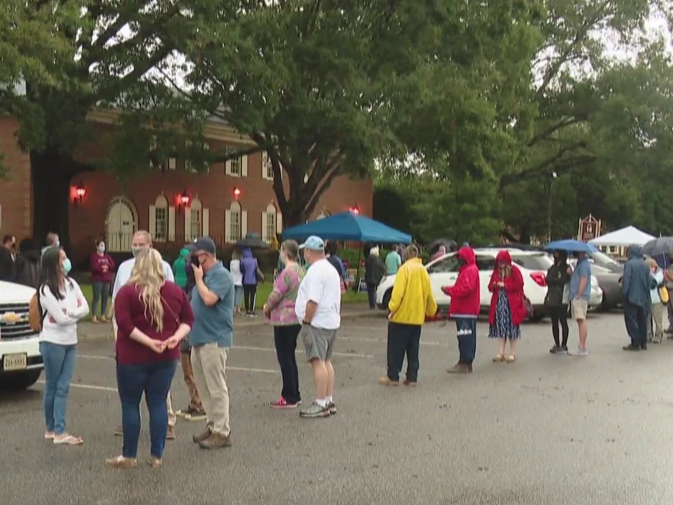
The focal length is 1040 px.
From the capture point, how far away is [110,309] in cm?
2333

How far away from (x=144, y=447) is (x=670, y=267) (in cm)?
1348

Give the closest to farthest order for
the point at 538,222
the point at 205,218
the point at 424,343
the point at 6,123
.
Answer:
the point at 424,343, the point at 6,123, the point at 205,218, the point at 538,222

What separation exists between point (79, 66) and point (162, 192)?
1996cm

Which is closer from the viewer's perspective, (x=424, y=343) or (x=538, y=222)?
(x=424, y=343)

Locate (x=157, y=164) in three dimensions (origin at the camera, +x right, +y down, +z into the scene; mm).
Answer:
(-5425, -2671, 31445)

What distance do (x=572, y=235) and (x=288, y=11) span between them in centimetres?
3766

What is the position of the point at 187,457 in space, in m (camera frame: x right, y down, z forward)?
(-1.17, 1.60, 8.11)

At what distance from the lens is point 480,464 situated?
315 inches

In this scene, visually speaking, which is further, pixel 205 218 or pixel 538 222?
pixel 538 222

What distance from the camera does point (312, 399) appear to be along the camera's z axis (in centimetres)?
1121

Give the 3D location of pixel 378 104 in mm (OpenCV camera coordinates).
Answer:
(1133, -4063, 28683)

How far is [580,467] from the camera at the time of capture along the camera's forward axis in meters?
7.93

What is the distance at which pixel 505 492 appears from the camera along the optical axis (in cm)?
710

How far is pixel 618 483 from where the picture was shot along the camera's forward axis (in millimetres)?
7397

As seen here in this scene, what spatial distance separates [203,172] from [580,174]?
31.9 meters

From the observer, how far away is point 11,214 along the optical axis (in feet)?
136

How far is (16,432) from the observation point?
9.00 meters

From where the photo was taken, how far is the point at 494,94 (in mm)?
34128

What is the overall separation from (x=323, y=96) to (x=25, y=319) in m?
18.5

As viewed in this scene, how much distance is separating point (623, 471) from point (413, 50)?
22.6 metres

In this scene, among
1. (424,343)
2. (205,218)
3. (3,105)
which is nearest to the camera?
(424,343)

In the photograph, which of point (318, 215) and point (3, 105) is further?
point (318, 215)
